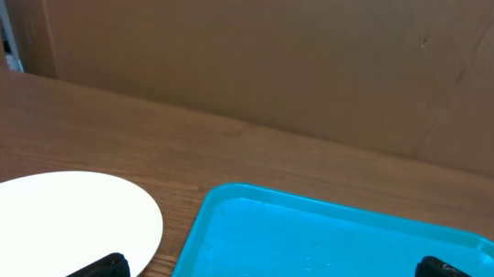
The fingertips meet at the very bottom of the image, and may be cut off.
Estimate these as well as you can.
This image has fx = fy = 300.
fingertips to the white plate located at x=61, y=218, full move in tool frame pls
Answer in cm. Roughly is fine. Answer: 21 centimetres left, 11 centimetres down, 17 centimetres forward
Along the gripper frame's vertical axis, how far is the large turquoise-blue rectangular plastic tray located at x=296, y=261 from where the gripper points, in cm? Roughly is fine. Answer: 16 centimetres down
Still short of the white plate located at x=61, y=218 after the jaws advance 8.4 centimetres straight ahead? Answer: yes
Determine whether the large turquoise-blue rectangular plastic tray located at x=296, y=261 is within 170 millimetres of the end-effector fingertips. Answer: no
